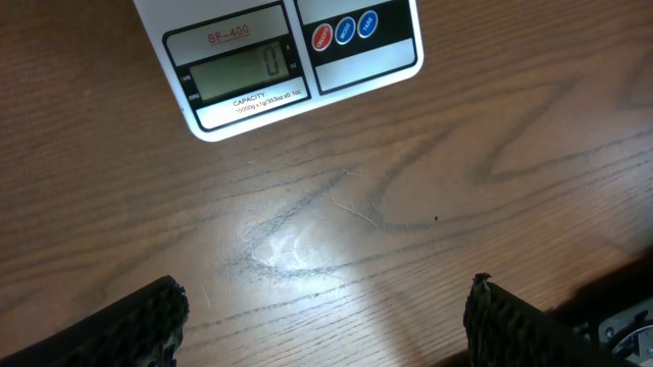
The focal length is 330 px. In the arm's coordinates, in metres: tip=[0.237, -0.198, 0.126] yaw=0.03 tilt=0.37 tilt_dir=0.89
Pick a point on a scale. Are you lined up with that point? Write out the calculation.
Scale: at (263, 60)
Spot straight below the gripper: (279, 198)
Error right in the picture ≈ -0.009 m
Error up in the picture ≈ 0.084 m
Picture right, in the arm's axes = (cos(yaw), sin(yaw)) = (cos(0.03), sin(0.03)) = (1.000, 0.030)
Picture up, in the arm's axes = (-sin(yaw), cos(yaw)) = (-0.030, 1.000)
Move = error right · picture right + error up · picture up = -0.009 · (1.000, 0.030) + 0.084 · (-0.030, 1.000) = (-0.012, 0.084) m
Goal = tip + move = (0.237, -0.198) + (-0.012, 0.084) = (0.225, -0.114) m
Distance to move = √((-0.012)² + 0.084²) = 0.085 m
Lined up (within 0.02 m)? 0.085 ≥ 0.02, so no
